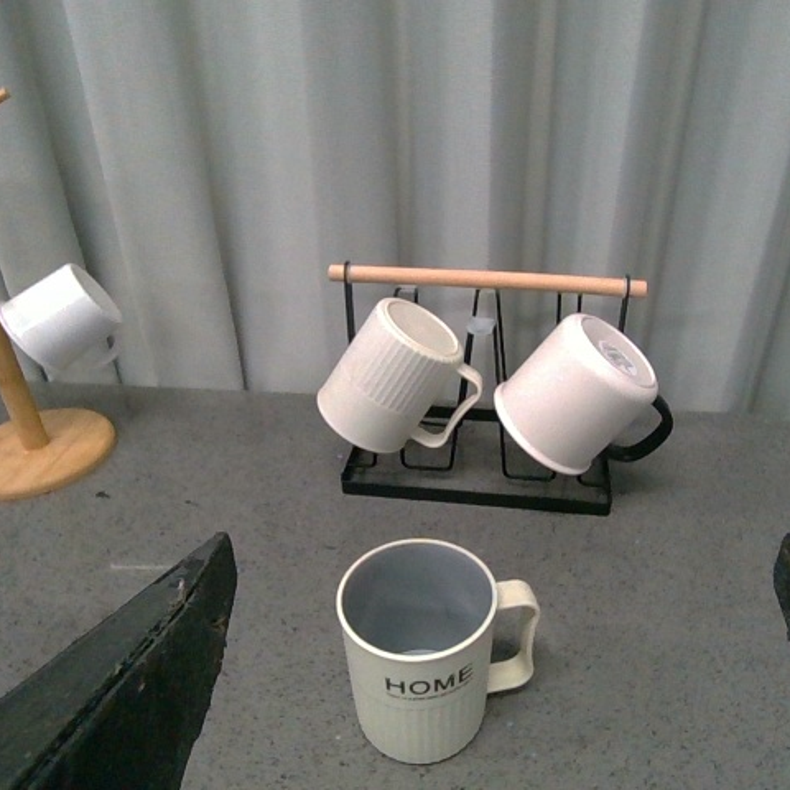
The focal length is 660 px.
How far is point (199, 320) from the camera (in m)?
0.670
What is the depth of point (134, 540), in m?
0.511
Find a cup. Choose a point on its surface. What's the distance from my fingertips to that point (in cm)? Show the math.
Where the fingertips would meet: pixel (490, 549), depth ≈ 10.0 cm
Cup: pixel (417, 604), depth ≈ 39.8 cm
Ahead = object depth − fingertip depth = 39.8 − 10.0 = 29.8 cm
Right of the fingertips ≈ -2.1 cm
Down from the fingertips ≈ 10.0 cm
Distance = √(ahead² + right² + down²) = √(29.8² + (-2.1)² + 10.0²) = 31.5 cm
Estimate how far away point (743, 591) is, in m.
0.463
